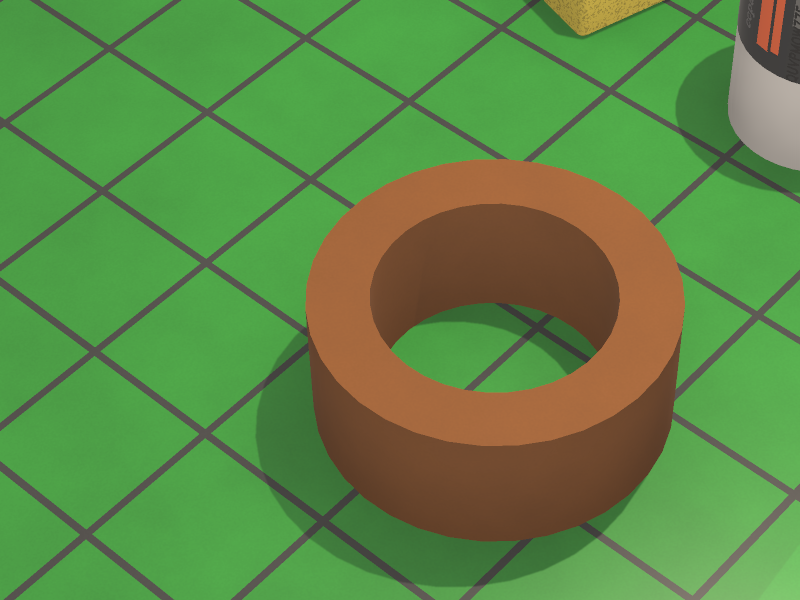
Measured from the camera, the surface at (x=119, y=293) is 750 mm away.
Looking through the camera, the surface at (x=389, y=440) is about 659 mm away.
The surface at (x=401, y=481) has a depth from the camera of 671 mm.
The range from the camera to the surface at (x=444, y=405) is 655 mm.
